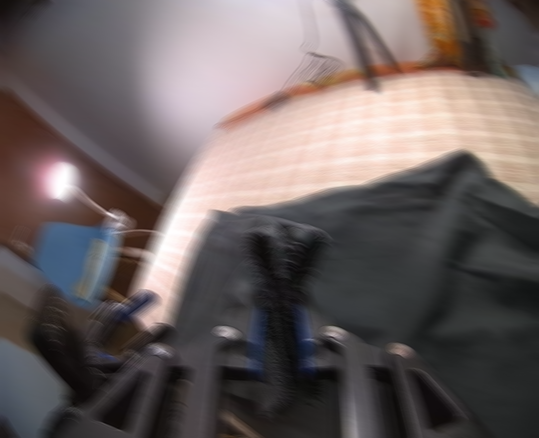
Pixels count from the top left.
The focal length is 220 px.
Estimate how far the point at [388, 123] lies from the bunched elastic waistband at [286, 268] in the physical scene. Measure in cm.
Approximately 26.4 cm.
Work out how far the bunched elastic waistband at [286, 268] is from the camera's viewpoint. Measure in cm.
Approximately 9.3 cm.
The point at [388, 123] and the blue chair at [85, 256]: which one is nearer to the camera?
The point at [388, 123].
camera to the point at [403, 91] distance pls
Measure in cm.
Approximately 26.2 cm.
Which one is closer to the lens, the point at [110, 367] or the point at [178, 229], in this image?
The point at [110, 367].
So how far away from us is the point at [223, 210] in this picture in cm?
Approximately 36.5 cm.
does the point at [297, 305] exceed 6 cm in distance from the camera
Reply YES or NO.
YES.
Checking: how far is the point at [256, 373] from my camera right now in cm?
Approximately 5.8 cm.
